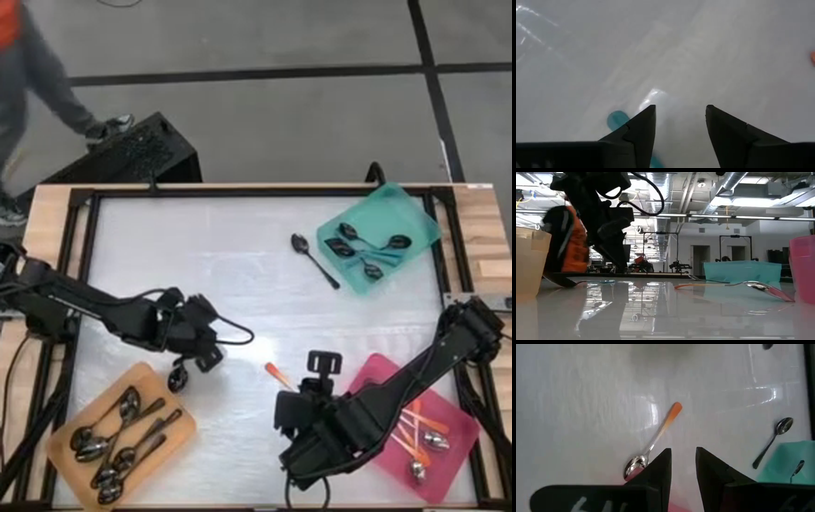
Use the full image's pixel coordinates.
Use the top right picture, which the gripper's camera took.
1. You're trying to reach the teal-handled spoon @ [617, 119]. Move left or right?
left
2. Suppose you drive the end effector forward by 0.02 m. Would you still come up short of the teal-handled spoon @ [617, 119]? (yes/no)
Yes.
